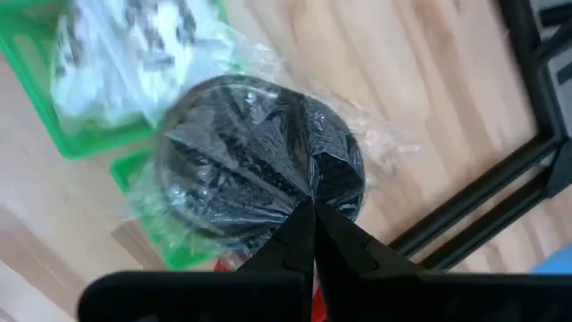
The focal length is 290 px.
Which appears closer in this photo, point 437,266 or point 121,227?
point 121,227

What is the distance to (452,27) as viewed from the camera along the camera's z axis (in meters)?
0.323

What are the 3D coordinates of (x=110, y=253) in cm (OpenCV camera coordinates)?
(-18.2, 9.4, 29.8)

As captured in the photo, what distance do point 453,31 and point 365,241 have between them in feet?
1.139

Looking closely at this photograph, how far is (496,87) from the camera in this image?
13.90 inches

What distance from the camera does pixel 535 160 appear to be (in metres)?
0.369

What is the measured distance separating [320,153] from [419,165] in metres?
0.284

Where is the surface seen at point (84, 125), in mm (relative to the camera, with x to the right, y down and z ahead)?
(-156, -28, 222)

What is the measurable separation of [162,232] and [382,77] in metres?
0.282

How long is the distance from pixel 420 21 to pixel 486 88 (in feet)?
0.405

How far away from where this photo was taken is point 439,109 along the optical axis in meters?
0.344

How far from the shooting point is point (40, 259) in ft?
0.934

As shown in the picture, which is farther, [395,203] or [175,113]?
[395,203]

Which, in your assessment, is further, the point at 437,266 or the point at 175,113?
the point at 437,266

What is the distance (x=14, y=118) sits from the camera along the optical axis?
254 millimetres

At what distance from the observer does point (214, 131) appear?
0.390 feet

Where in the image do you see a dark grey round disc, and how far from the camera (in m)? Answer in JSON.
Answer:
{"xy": [255, 156], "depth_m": 0.117}

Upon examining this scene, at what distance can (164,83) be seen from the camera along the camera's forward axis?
179mm
